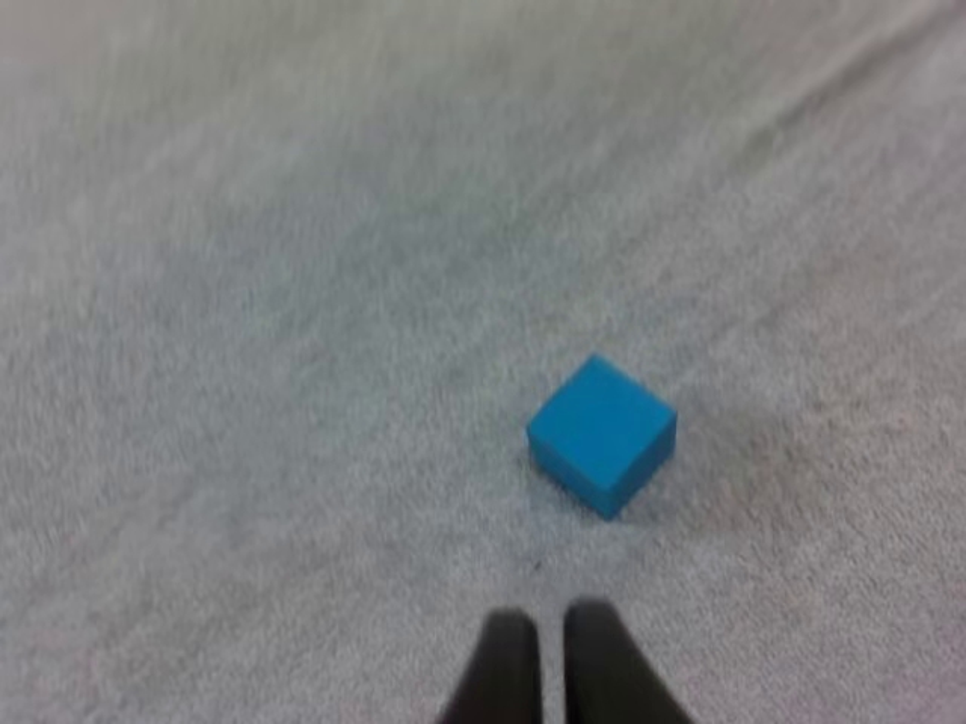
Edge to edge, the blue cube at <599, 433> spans 4.3 cm.
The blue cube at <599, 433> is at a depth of 28.6 cm.
